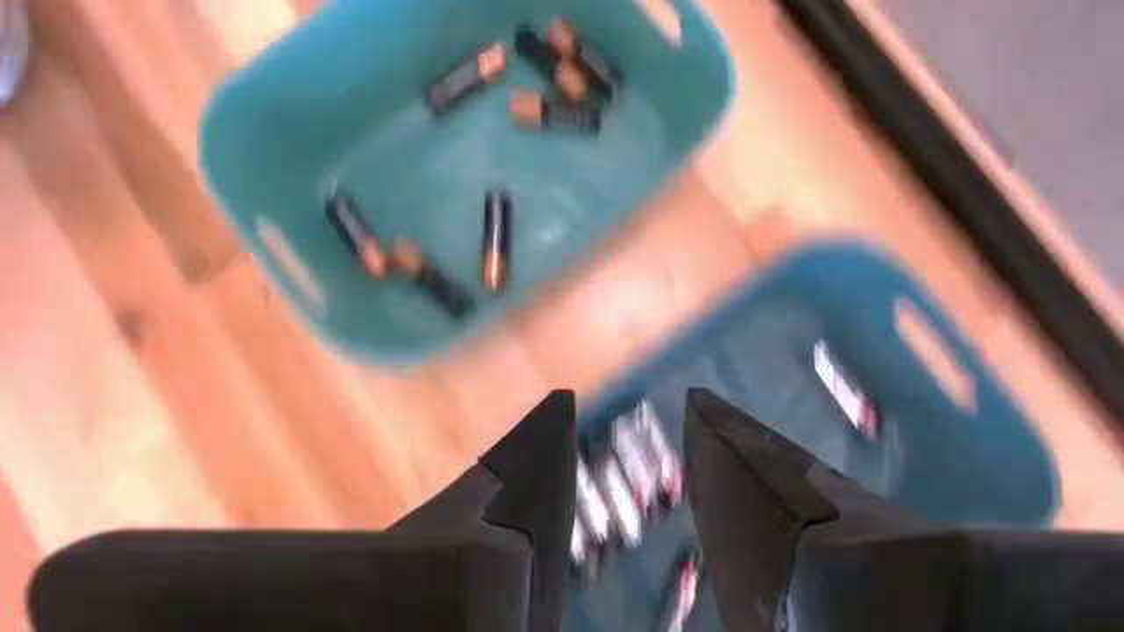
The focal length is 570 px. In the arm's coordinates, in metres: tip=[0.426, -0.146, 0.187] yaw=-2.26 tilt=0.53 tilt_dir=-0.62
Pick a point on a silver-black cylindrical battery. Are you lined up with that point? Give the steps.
Silver-black cylindrical battery: pixel (590, 508)
Where the gripper would land: (602, 420)
Gap right in the picture: about -0.006 m
Gap up in the picture: about -0.041 m
Picture right, in the arm's axes = (cos(yaw), sin(yaw)) = (cos(-2.26), sin(-2.26)) = (-0.636, -0.772)
Picture up, in the arm's axes = (-sin(yaw), cos(yaw)) = (0.772, -0.636)
Move = gap right * picture right + gap up * picture up = -0.006 * (-0.636, -0.772) + (-0.041) * (0.772, -0.636) = (-0.028, 0.031) m
New position = tip + move = (0.426, -0.146) + (-0.028, 0.031) = (0.398, -0.115) m
Distance to move = sqrt((-0.028)^2 + 0.031^2) = 0.042 m
Lined up (within 0.02 m)? 0.042 >= 0.02, so no
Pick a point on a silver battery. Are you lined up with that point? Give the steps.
Silver battery: pixel (610, 474)
Where the gripper would land: (602, 420)
Gap right in the picture: about 0.004 m
Gap up in the picture: about -0.025 m
Picture right, in the arm's axes = (cos(yaw), sin(yaw)) = (cos(-2.26), sin(-2.26)) = (-0.636, -0.772)
Picture up, in the arm's axes = (-sin(yaw), cos(yaw)) = (0.772, -0.636)
Move = gap right * picture right + gap up * picture up = 0.004 * (-0.636, -0.772) + (-0.025) * (0.772, -0.636) = (-0.022, 0.013) m
New position = tip + move = (0.426, -0.146) + (-0.022, 0.013) = (0.404, -0.133) m
Distance to move = sqrt((-0.022)^2 + 0.013^2) = 0.026 m
Lined up (within 0.02 m)? 0.026 >= 0.02, so no
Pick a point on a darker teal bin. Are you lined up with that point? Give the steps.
Darker teal bin: pixel (958, 464)
Where the gripper would land: (602, 420)
Gap right in the picture: about 0.155 m
Gap up in the picture: about -0.018 m
Picture right, in the arm's axes = (cos(yaw), sin(yaw)) = (cos(-2.26), sin(-2.26)) = (-0.636, -0.772)
Picture up, in the arm's axes = (-sin(yaw), cos(yaw)) = (0.772, -0.636)
Move = gap right * picture right + gap up * picture up = 0.155 * (-0.636, -0.772) + (-0.018) * (0.772, -0.636) = (-0.112, -0.108) m
New position = tip + move = (0.426, -0.146) + (-0.112, -0.108) = (0.314, -0.254) m
Distance to move = sqrt((-0.112)^2 + (-0.108)^2) = 0.156 m
Lined up (within 0.02 m)? 0.156 >= 0.02, so no
